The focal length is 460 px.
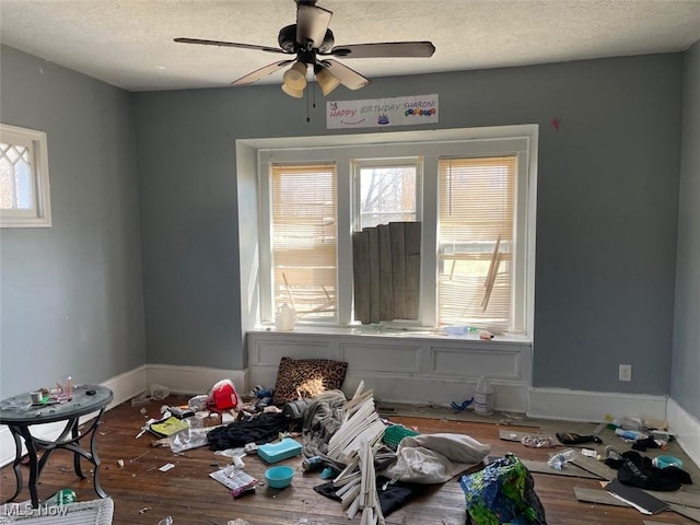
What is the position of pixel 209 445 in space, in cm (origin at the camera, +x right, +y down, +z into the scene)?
(-97, 126, 318)

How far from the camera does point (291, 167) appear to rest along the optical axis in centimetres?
427

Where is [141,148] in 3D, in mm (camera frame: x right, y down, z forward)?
(-1850, -1015, 4105)

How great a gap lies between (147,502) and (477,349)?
8.30 feet

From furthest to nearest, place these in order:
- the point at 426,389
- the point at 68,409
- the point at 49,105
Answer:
the point at 426,389 → the point at 49,105 → the point at 68,409

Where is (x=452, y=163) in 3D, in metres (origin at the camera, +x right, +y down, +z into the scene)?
(0.87, -0.84, 3.93)

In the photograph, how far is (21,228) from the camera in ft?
9.96

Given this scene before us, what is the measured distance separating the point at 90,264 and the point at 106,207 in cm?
49

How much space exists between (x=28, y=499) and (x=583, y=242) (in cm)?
389

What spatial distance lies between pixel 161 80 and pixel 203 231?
126 cm

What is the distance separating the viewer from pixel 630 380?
3.40 meters

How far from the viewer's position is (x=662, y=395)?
3344mm

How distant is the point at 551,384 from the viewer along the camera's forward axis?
11.6 feet

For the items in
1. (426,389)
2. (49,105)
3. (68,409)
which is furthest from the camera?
(426,389)

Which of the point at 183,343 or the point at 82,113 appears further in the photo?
the point at 183,343

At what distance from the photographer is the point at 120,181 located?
395cm

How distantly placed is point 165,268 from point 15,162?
1422 millimetres

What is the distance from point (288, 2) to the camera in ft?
7.98

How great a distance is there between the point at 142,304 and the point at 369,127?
258cm

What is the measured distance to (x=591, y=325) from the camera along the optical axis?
3.44 m

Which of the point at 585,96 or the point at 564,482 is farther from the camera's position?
the point at 585,96

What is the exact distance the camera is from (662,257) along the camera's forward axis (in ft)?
10.8

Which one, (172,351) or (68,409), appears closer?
(68,409)
